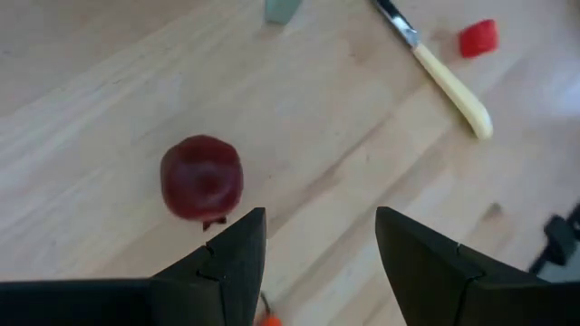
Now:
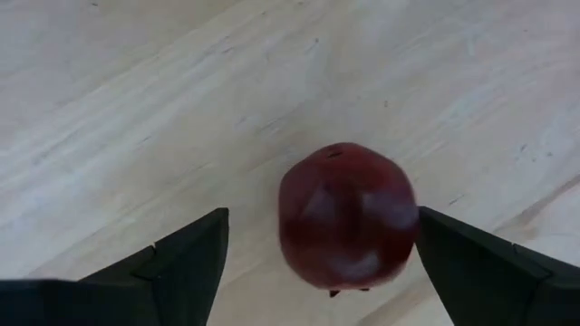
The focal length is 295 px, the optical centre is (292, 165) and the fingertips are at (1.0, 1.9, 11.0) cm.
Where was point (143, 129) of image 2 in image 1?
[58, 138]
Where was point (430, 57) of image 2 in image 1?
[258, 79]
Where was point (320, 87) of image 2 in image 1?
[185, 103]
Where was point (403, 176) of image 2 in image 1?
[233, 150]
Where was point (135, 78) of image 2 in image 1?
[47, 102]
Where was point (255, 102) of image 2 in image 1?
[140, 115]
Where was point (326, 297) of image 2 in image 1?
[201, 231]
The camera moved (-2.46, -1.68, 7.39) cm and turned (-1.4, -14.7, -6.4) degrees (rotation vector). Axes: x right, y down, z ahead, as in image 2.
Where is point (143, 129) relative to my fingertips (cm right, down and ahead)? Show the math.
In image 1: (58, 138)
Lens distortion: small, but the point shifts too little to triangulate reliably
Estimated depth ≈ 11.3 cm
Right of the camera = (x - centre x) · depth / focal length = (143 - 292) · 11.3 / 295 = -5.7 cm
Down from the camera = (y - centre y) · depth / focal length = (129 - 165) · 11.3 / 295 = -1.4 cm
Offset = (right, down, depth) - fingertips = (-5.7, -1.4, 11.3) - (1.0, 1.9, 11.0) = (-6.7, -3.3, 0.3) cm
Between the fingers? no
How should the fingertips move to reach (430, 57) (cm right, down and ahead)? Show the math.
In image 1: (258, 79)
Lens distortion: small
Without the rotation = (258, 79) rotated by (1.4, 14.7, 6.4) degrees = (344, 71)
Shift in x = 344 - 430 = -86 px
Pixels from centre = 344 - 292 = 52 px
Depth = (focal length · move right - pixels from centre · move ahead) / shift = (295 · (-2.46) - 52 · 7.39) / (-86) = (-725.7 - 384.28) / (-86) = -1109.98 / (-86) = 12.9 cm
Right of the camera = (x - centre x) · depth / focal length = (430 - 292) · 12.9 / 295 = 6.0 cm
Down from the camera = (y - centre y) · depth / focal length = (57 - 165) · 12.9 / 295 = -4.7 cm
Offset = (right, down, depth) - fingertips = (6.0, -4.7, 12.9) - (1.0, 1.9, 11.0) = (5.0, -6.6, 1.9) cm
Between the fingers? no
